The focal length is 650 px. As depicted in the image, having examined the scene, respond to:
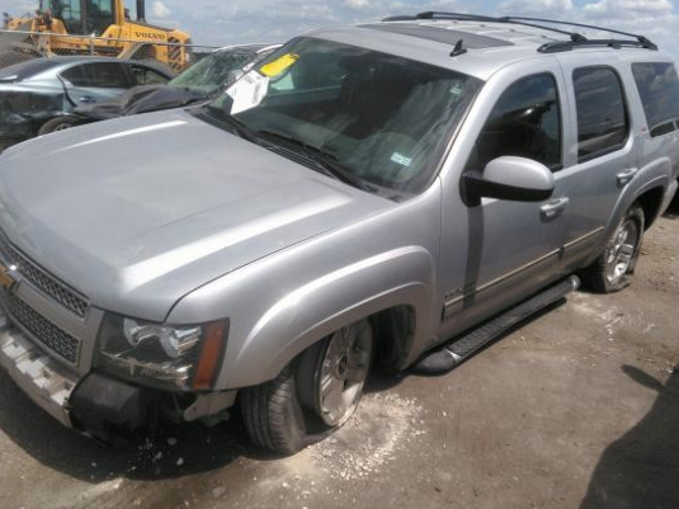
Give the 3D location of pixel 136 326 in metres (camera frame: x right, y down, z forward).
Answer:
(-0.70, 0.25, 2.25)

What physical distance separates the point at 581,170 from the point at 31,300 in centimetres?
316

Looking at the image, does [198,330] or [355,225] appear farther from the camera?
[355,225]

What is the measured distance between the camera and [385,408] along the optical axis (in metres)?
3.46

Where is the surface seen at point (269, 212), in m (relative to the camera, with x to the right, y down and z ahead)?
(-0.29, -0.17, 2.67)

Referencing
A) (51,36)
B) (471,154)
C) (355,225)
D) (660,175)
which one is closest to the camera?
(355,225)

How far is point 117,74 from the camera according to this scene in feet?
29.8

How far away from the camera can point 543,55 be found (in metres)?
3.73

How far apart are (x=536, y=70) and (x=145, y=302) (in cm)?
254

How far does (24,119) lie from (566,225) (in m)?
6.65

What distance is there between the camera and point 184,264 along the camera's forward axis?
232 centimetres

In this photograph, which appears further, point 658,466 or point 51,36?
point 51,36

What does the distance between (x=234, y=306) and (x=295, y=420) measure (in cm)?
79

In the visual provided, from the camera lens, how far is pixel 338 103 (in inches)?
137

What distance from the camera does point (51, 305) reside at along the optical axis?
2.45m

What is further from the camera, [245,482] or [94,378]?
[245,482]

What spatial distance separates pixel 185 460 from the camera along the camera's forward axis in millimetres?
2901

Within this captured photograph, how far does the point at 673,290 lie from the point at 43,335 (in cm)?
526

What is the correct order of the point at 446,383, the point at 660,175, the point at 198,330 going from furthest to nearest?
the point at 660,175 → the point at 446,383 → the point at 198,330

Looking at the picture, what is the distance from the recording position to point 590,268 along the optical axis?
521 centimetres

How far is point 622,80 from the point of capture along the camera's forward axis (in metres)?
4.47

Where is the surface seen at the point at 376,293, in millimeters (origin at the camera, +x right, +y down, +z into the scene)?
(156, 167, 2756)

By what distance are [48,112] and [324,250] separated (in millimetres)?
6821
